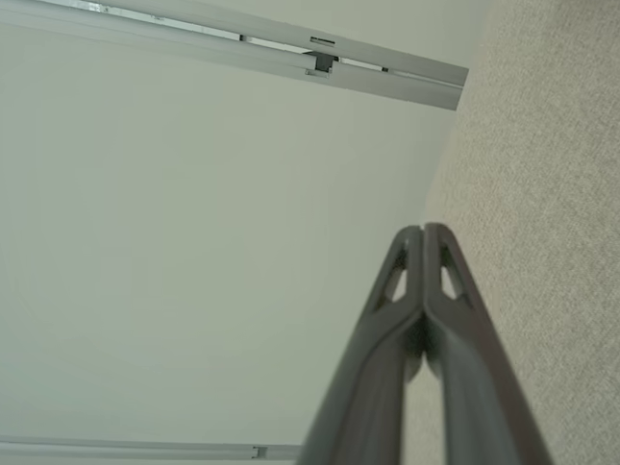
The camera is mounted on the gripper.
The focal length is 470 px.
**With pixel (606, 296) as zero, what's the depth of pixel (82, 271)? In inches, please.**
29.2 inches

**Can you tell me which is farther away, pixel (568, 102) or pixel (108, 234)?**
pixel (108, 234)

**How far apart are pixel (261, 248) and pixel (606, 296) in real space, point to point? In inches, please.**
28.4 inches

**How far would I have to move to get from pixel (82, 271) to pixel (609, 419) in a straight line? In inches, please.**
35.6 inches

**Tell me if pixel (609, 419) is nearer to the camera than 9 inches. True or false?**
true

